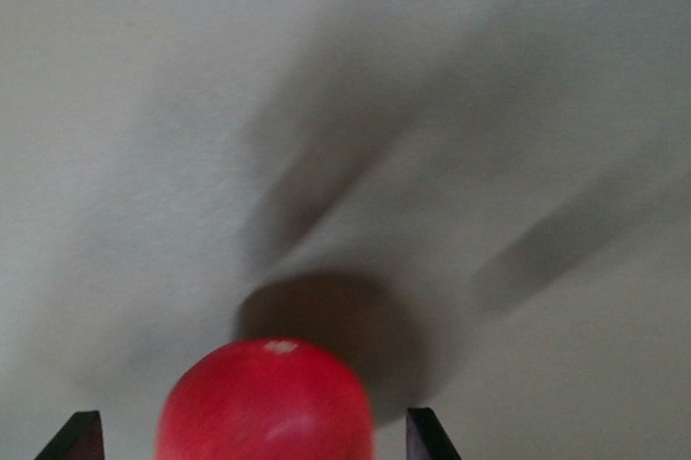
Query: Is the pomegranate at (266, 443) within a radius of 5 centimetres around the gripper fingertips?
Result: Yes
